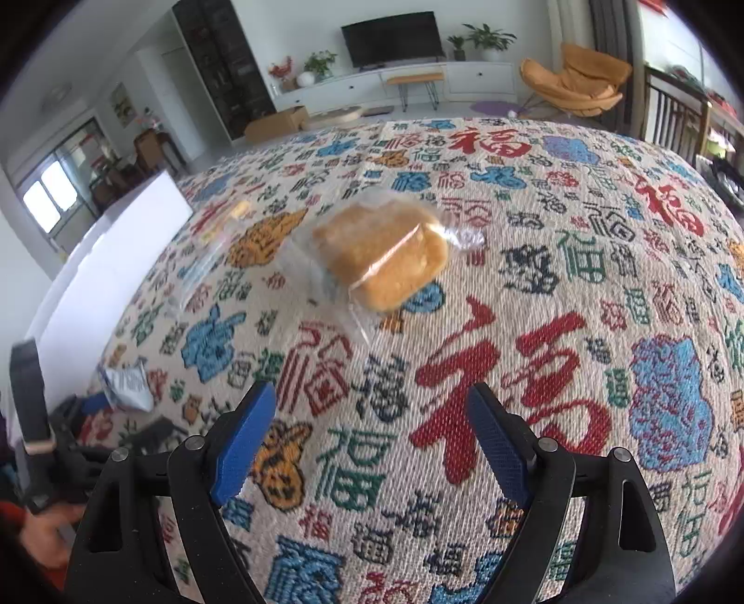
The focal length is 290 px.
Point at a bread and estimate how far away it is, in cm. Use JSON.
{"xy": [383, 252], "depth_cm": 15.9}
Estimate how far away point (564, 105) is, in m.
1.017
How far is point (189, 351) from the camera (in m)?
0.220
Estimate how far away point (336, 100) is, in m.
2.211
